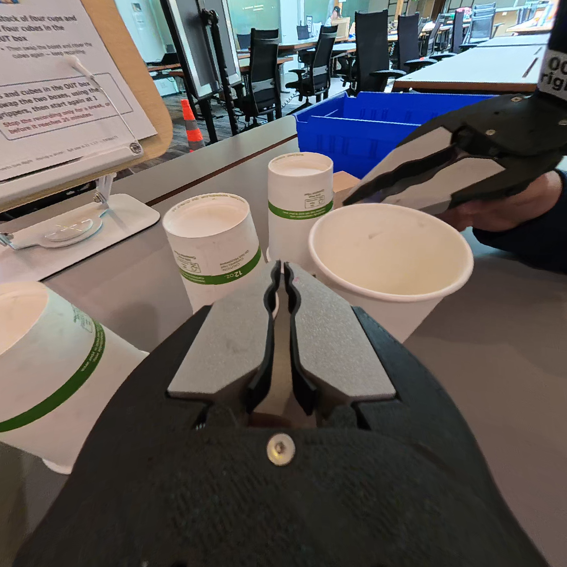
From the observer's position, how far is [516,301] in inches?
9.24

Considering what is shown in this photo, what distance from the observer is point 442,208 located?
0.178m

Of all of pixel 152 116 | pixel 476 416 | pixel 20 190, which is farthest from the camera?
pixel 152 116

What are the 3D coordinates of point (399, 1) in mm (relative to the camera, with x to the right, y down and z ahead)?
(2440, -5919, 4995)

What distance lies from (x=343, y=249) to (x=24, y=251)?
1.474ft

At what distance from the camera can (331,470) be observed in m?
0.047

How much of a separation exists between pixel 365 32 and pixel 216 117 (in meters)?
3.246

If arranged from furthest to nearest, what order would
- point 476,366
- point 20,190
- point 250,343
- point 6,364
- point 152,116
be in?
point 152,116 → point 20,190 → point 476,366 → point 6,364 → point 250,343

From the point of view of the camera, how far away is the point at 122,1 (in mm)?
4679

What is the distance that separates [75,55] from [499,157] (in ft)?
1.368

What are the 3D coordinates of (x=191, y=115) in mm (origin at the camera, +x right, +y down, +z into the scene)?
(-621, -1134, 1607)

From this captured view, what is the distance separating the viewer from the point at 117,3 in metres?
4.594

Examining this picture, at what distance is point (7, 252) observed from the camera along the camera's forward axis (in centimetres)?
34.2

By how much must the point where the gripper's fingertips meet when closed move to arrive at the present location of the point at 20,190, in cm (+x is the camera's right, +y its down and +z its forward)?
(-24.9, -7.4, 7.3)

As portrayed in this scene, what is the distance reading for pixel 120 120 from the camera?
0.283 m

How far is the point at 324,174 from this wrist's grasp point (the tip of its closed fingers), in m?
0.109

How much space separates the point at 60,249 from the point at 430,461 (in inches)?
18.17

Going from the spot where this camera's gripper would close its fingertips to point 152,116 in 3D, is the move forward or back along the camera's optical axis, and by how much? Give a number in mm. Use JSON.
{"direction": "forward", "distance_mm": 159}

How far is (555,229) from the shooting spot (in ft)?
0.737

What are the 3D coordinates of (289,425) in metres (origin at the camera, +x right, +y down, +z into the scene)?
(0.004, 0.103, 0.172)

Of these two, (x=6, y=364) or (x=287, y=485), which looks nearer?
(x=287, y=485)

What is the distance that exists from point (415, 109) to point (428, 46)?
18.266 ft

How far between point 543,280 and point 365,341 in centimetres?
29.9

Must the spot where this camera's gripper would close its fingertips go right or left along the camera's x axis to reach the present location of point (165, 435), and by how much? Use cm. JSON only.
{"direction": "left", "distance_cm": 2.7}

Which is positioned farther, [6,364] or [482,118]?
[482,118]

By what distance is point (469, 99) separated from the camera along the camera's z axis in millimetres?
414

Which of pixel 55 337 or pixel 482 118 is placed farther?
pixel 482 118
